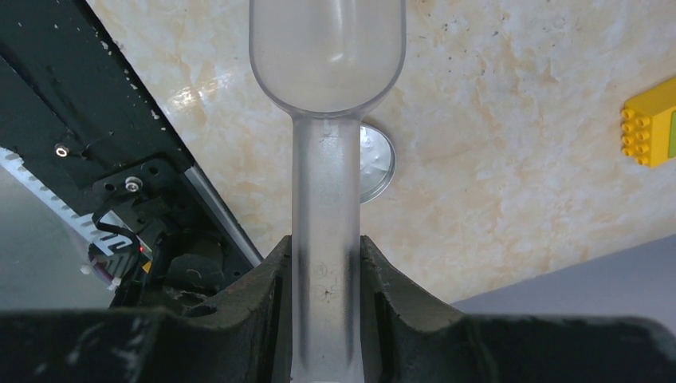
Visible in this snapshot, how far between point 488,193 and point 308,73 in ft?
0.973

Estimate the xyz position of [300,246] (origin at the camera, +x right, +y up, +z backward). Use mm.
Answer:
(-14, -19, -125)

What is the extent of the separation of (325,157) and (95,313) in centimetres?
9.6

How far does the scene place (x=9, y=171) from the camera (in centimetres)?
26.8

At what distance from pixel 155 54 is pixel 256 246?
0.197 meters

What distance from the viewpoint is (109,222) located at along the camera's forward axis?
307 mm

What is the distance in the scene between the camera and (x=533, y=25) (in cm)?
26.0

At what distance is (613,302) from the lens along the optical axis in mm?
463

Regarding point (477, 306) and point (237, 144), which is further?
point (477, 306)

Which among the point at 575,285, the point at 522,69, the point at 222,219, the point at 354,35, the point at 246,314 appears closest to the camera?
the point at 246,314

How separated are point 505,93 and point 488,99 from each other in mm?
15

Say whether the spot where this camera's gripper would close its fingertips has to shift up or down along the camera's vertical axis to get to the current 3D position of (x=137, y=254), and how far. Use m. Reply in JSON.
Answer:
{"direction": "down", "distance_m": 0.039}

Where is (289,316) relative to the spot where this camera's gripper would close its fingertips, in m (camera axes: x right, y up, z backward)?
(-0.010, -0.015, 0.048)

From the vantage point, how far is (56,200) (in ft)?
0.943

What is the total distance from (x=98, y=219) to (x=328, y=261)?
24.0cm

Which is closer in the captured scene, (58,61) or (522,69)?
(58,61)

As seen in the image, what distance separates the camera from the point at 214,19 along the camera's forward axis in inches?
9.03

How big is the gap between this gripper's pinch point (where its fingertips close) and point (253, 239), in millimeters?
221

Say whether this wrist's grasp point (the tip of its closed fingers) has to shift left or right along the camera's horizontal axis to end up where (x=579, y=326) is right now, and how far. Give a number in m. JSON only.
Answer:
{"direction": "right", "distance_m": 0.027}

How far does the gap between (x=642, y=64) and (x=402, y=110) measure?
21.1 cm

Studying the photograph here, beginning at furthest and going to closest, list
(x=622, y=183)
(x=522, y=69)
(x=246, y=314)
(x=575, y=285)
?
1. (x=575, y=285)
2. (x=622, y=183)
3. (x=522, y=69)
4. (x=246, y=314)

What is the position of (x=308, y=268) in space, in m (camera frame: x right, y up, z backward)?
(-0.011, -0.027, -0.123)

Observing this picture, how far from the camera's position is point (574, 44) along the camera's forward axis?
273 millimetres

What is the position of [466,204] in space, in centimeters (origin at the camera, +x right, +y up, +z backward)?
(13.6, -1.1, -36.3)

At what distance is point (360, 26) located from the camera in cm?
11.6

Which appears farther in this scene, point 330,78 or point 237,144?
point 237,144

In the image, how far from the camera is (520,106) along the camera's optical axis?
0.301 meters
